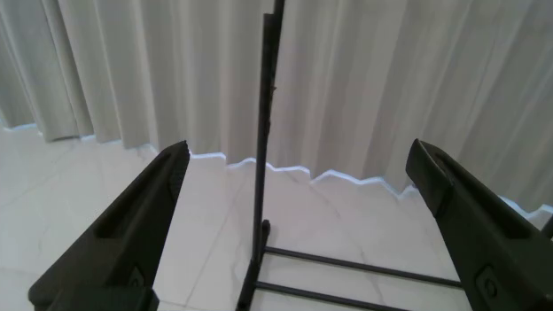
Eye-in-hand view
Prompt: What depth does the camera see the surface at (300, 104) at in inches?
Response: 51.2 in.

Prompt: What is the distance between the camera and the surface at (325, 190) in inches?
Response: 53.1 in.

Prompt: Quick one: depth of the surface at (285, 48) in inches?
Response: 46.4 in.

Prompt: How far from the camera would you say the surface at (407, 31) is in inches?
Response: 42.9 in.

